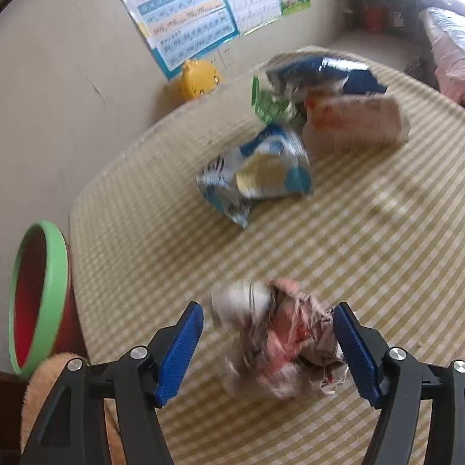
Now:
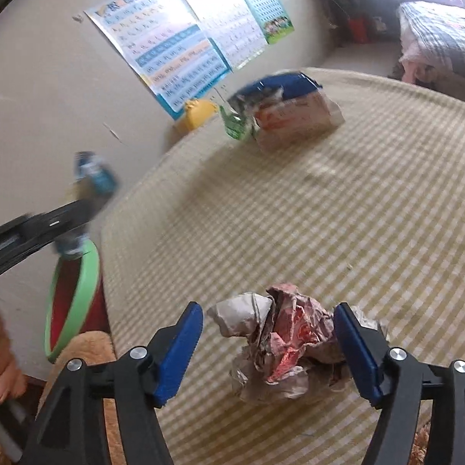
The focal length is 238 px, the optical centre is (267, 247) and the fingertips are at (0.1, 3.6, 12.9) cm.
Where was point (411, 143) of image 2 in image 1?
out of view
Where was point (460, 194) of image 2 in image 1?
out of view
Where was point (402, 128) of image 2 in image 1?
out of view
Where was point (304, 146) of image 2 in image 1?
[361, 160]
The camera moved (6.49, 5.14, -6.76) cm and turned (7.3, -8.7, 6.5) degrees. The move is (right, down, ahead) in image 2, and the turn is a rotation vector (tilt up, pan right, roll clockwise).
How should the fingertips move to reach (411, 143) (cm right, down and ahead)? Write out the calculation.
Match in image 1: out of view, so can't triangulate
Estimated depth ≈ 19.7 cm
Right of the camera ≈ 15.0 cm
Down from the camera ≈ -11.0 cm
Offset = (right, down, depth) − fingertips = (15.0, -11.0, 19.7) − (0.1, 3.6, 12.9) = (14.9, -14.6, 6.8) cm
If I closed now, would that point be between the fingertips? no
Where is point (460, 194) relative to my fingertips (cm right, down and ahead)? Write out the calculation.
Match in image 1: out of view, so can't triangulate
Estimated depth ≈ 14.9 cm
Right of the camera ≈ 16.6 cm
Down from the camera ≈ -4.6 cm
Offset = (right, down, depth) − fingertips = (16.6, -4.6, 14.9) − (0.1, 3.6, 12.9) = (16.5, -8.2, 2.0) cm
If I closed now, would that point be between the fingertips? no
